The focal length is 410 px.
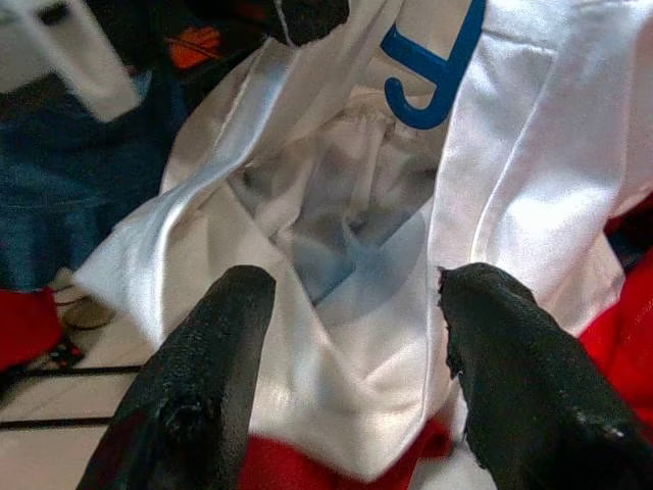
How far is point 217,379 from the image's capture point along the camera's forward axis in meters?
0.062

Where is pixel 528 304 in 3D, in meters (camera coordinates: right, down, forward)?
(0.039, 0.012, 0.078)

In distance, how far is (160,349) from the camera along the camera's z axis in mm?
70

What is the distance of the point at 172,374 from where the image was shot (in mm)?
61

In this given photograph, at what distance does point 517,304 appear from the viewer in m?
0.077

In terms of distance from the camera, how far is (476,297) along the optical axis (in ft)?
0.279

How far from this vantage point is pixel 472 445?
3.24 inches

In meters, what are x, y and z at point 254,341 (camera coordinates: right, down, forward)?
(-0.014, 0.020, 0.081)

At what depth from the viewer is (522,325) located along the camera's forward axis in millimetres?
71

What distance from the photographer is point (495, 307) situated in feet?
0.258

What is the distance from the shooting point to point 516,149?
0.478 feet

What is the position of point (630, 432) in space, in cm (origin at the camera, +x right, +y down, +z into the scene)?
(4.2, 2.6, 5.6)
